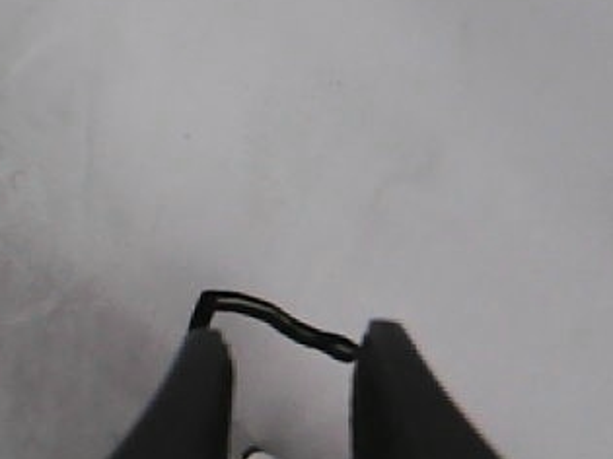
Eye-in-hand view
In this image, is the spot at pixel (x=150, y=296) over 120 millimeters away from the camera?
yes
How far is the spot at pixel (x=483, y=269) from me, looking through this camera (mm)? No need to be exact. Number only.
189
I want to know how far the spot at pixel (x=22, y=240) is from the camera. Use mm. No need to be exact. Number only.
220
